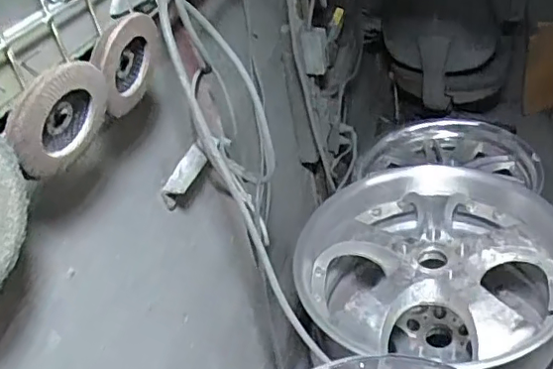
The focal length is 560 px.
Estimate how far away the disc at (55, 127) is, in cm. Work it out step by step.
Opposite edges: (17, 158), (102, 73)
Real span: about 9.6 cm
Apparent span = sqrt((102 - 17)^2 + (158 - 73)^2) = 120 px
Distance = focal length * real span / apparent span = 560 * 9.6 / 120 = 44.8 cm
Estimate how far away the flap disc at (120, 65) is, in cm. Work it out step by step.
Opposite edges: (141, 12), (109, 115)
Real span: about 10.2 cm
Apparent span = sqrt((141 - 109)^2 + (115 - 12)^2) = 108 px
Distance = focal length * real span / apparent span = 560 * 10.2 / 108 = 52.9 cm
